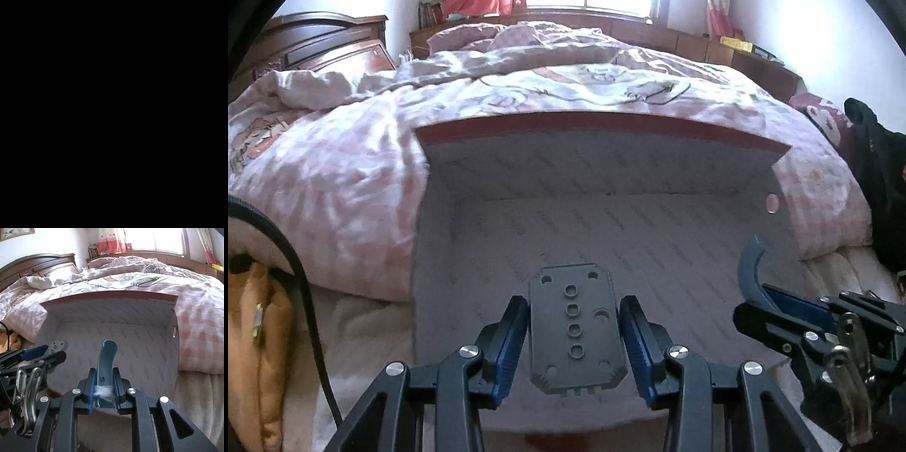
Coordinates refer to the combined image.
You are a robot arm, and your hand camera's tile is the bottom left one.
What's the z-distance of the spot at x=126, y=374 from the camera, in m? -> 0.177m.
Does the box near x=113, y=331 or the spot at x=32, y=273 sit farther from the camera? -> The spot at x=32, y=273.
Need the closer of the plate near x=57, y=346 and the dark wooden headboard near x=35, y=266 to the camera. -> The plate.
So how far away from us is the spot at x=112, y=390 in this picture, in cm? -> 9.3cm.
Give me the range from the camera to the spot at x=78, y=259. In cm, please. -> 159.2cm.
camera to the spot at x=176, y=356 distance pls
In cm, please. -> 12.6cm.
